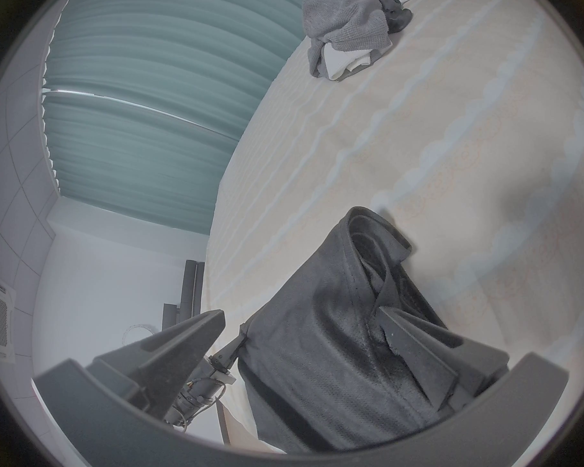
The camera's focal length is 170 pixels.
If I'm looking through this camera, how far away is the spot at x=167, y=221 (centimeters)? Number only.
208.0
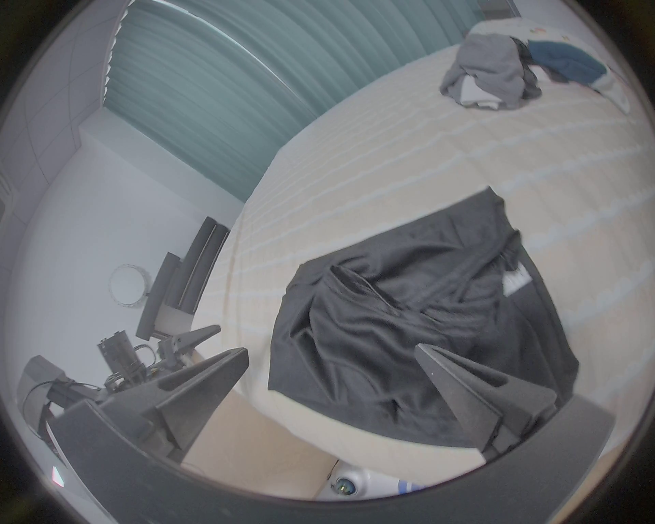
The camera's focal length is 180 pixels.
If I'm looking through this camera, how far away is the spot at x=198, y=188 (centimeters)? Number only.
190.9
